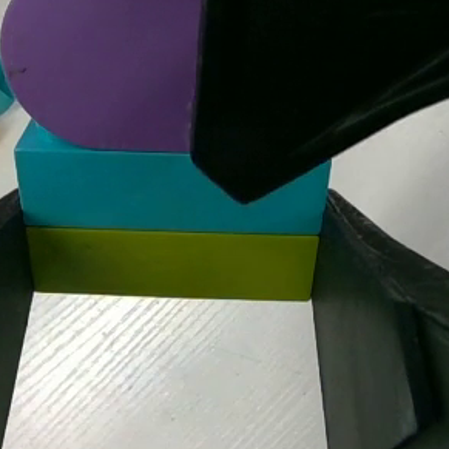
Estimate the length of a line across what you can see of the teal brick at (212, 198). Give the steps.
Physical size ≈ 6.2 cm
Opposite edges: (17, 172), (321, 213)
Size in the image = √((321 − 17)² + (213 − 172)²) = 307 px
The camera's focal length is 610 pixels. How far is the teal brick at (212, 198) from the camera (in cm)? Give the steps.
Depth = focal length × physical size ÷ size in the image = 610 × 6.2 ÷ 307 = 12.3 cm
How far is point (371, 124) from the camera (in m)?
0.07
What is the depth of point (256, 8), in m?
0.07
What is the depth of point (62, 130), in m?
0.11
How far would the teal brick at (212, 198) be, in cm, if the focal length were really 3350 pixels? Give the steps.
Depth = focal length × physical size ÷ size in the image = 3350 × 6.2 ÷ 307 = 67.7 cm
